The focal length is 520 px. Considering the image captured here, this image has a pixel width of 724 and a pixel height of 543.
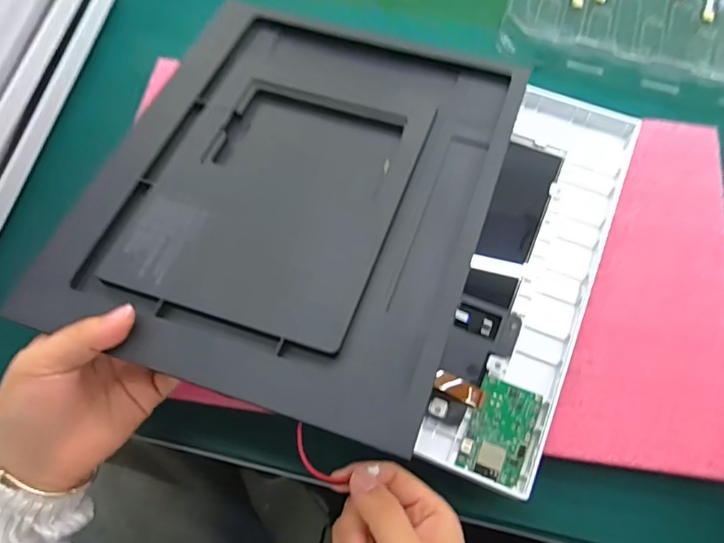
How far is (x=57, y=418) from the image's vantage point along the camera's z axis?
0.926 feet

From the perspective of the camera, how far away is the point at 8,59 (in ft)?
1.410

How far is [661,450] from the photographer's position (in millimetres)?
328

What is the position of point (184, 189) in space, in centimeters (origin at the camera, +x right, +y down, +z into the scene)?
(-11.4, -5.2, 34.5)

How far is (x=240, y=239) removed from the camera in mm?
333

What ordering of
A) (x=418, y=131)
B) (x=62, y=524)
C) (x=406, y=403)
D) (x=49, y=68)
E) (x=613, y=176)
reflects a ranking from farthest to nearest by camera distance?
(x=49, y=68), (x=613, y=176), (x=418, y=131), (x=62, y=524), (x=406, y=403)

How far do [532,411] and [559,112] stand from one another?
250 millimetres

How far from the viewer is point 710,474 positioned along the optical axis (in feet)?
1.048

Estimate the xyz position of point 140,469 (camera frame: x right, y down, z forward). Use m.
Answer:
(-0.205, 0.185, 0.479)

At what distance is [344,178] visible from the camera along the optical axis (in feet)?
1.169

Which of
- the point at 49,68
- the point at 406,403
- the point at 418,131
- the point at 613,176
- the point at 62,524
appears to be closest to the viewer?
the point at 406,403

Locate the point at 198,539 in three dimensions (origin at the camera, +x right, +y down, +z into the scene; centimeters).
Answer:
(-15.6, 25.7, 48.5)

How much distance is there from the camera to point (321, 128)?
37.7 cm

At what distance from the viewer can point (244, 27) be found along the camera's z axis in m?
0.422

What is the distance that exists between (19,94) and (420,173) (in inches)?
13.23

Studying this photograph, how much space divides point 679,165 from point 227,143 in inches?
13.87

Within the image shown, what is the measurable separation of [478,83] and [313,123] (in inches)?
4.92

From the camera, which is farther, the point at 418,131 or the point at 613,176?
the point at 613,176

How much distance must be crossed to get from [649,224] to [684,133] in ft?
0.328

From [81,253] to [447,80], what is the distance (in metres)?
0.278

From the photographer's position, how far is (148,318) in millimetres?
299

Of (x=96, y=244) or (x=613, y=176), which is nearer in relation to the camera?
(x=96, y=244)

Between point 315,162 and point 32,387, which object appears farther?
point 315,162
